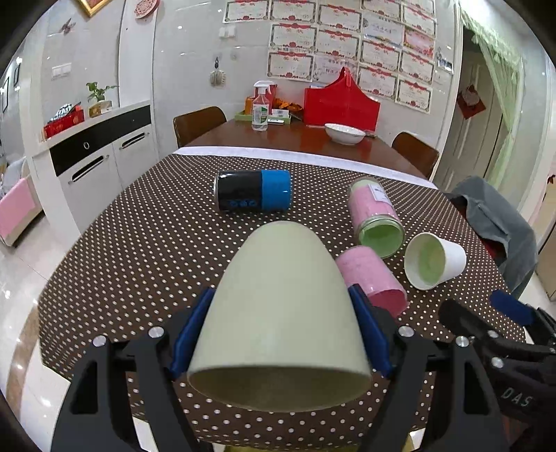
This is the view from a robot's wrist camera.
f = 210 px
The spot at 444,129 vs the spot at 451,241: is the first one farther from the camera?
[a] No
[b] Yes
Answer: b
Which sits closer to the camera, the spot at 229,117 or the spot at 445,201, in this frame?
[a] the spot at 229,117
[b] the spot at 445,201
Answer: b
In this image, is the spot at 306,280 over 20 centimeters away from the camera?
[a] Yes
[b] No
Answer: b
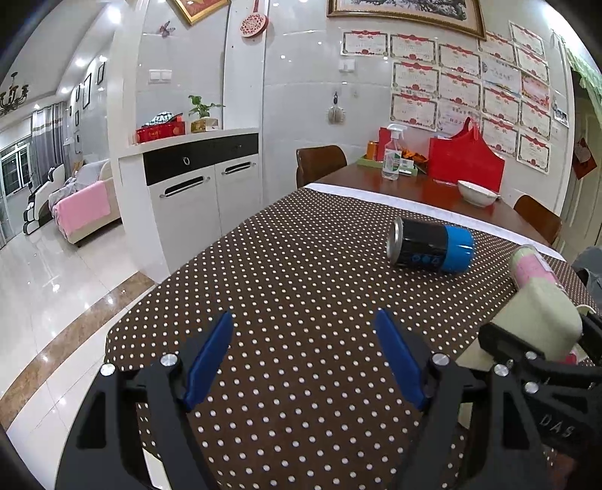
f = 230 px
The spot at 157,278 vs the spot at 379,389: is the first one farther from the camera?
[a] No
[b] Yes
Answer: b
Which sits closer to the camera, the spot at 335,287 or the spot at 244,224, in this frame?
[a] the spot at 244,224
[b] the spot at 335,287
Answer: b
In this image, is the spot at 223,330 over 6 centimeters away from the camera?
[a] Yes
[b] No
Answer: a
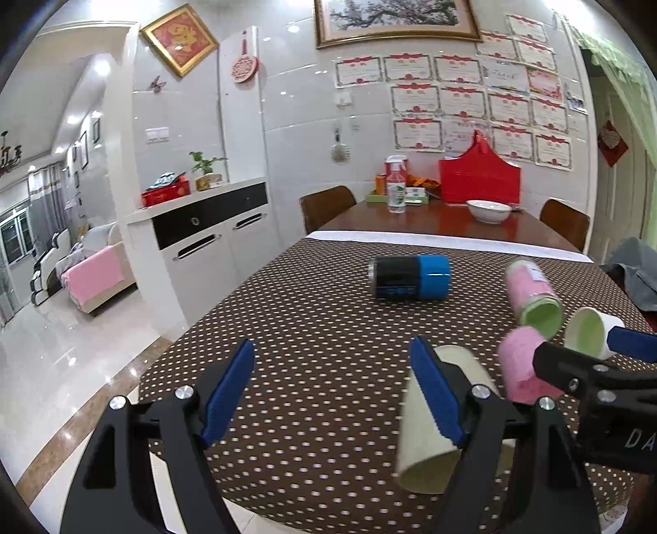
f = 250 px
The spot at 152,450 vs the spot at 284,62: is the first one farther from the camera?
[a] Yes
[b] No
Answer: b
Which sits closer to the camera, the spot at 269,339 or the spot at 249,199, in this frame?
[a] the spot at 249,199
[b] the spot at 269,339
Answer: b
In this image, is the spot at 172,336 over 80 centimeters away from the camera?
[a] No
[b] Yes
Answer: b
